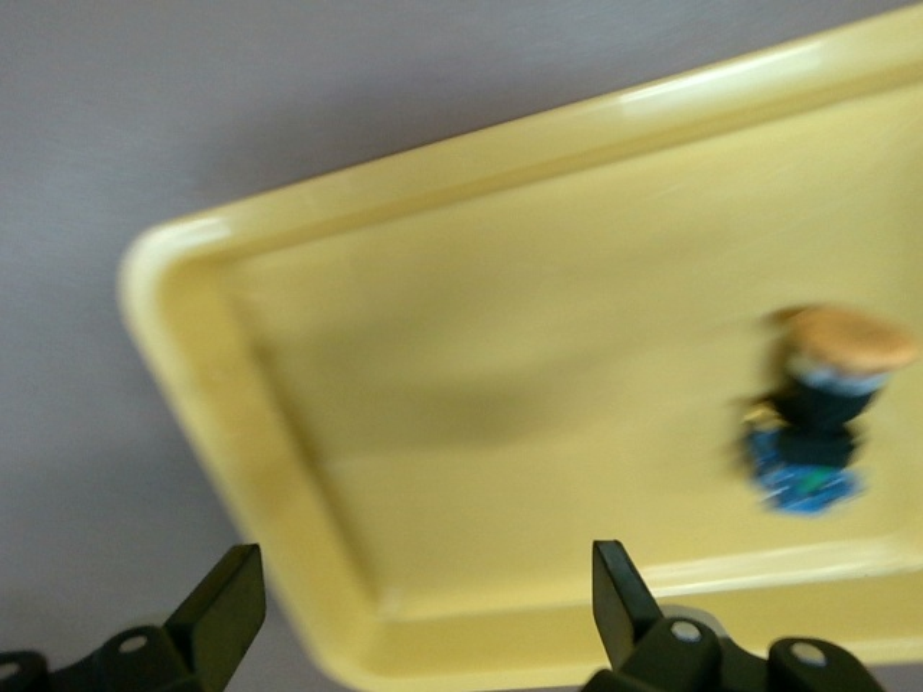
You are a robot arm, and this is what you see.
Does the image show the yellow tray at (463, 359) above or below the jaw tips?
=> Above.
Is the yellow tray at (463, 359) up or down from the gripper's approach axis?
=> Up.
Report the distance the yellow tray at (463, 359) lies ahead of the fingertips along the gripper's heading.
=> 8.0 cm.
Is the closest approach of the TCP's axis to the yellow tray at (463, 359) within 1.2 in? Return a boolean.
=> False
